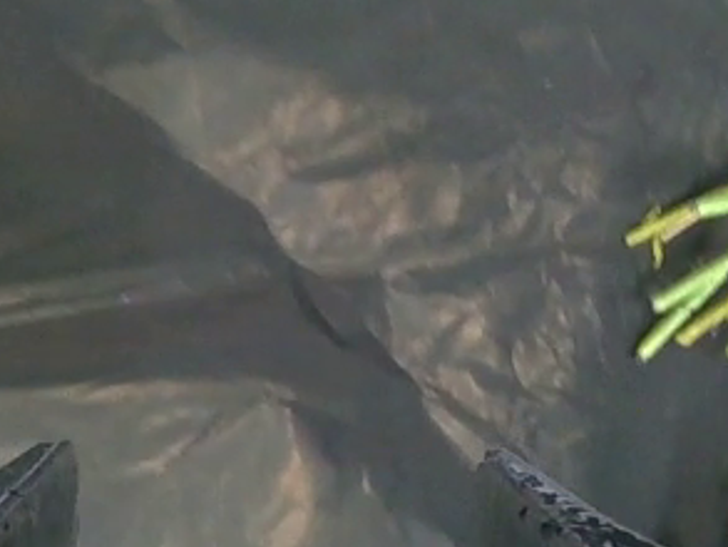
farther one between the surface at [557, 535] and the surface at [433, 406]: the surface at [433, 406]
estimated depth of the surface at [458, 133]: 29.6 cm
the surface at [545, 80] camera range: 30.7 cm
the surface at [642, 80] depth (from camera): 32.4 cm
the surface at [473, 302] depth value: 30.9 cm
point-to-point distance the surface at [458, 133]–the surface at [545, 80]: 3.4 cm
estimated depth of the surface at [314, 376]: 28.5 cm
